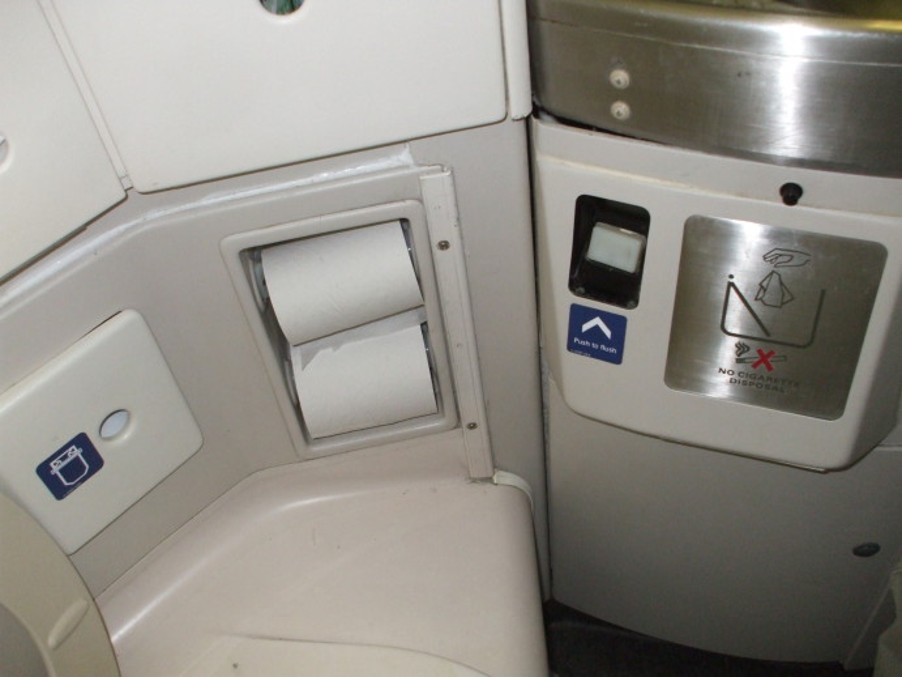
From the lens, the blue square icon at (69, 465) is about 0.806m away.
Relative to the camera, the blue arrow sticker sits at a depth of 0.841m.
The spot at pixel (453, 148) appears at a camera distance of 0.796m.
The camera sees the stainless steel waste flap at (772, 315) at a depth of 0.766m.
Between the spot at pixel (29, 208) and the spot at pixel (458, 404), the nearer to the camera turns out to be the spot at pixel (29, 208).
A straight line from the stainless steel waste flap at (772, 315) to the toilet paper dispenser recess at (349, 324) would be 0.305m long.
